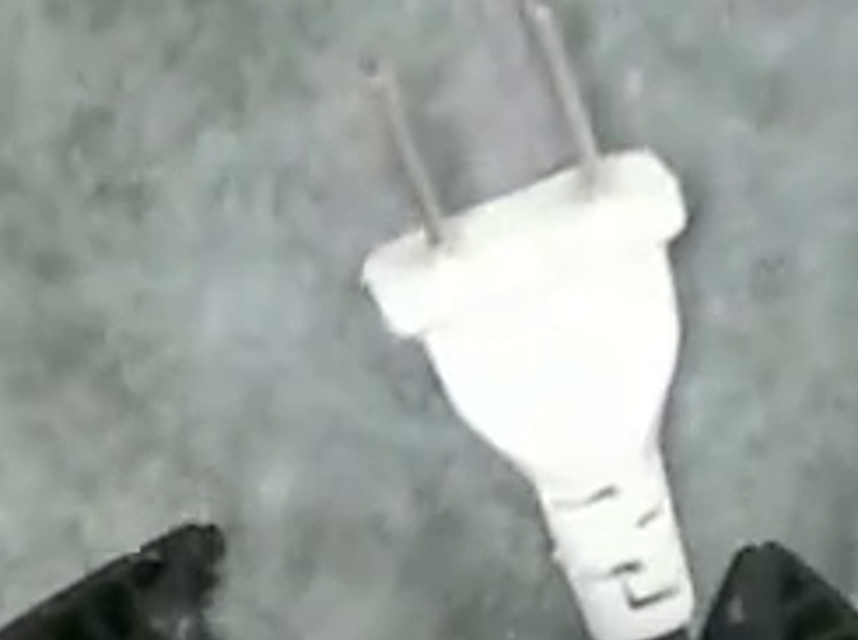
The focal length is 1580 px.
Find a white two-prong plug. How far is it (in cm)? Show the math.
Position in the image: (537, 313)
Endpoints: (452, 407), (672, 263)
Span in the image = √((672 − 452)² + (407 − 263)²) = 263 px
True span ≈ 2.1 cm
Distance = focal length × true span / span in the image = 1580 × 2.1 / 263 = 12.6 cm
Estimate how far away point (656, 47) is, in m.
0.126
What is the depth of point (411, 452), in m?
0.131
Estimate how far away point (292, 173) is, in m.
0.125
